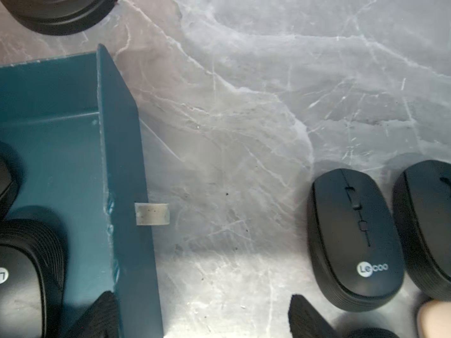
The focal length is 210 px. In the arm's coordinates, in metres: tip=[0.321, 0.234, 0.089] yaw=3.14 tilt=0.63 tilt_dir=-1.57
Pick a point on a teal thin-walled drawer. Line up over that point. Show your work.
Teal thin-walled drawer: at (120, 198)
Going straight down, the gripper lands at: (215, 270)
Offset right in the image ≈ -0.053 m
Offset up in the image ≈ 0.048 m
Image right, in the arm's axes = (cos(yaw), sin(yaw)) = (cos(3.14), sin(3.14)) = (-1.000, 0.002)
Image up, in the arm's axes = (-sin(yaw), cos(yaw)) = (-0.002, -1.000)
Move = offset right · image right + offset up · image up = -0.053 · (-1.000, 0.002) + 0.048 · (-0.002, -1.000) = (0.053, -0.048) m
Goal = tip + move = (0.321, 0.234) + (0.053, -0.048) = (0.374, 0.186) m
Distance to move = √(0.053² + (-0.048)²) = 0.072 m
Lined up before the move (within 0.02 m)? 0.072 ≥ 0.02, so no
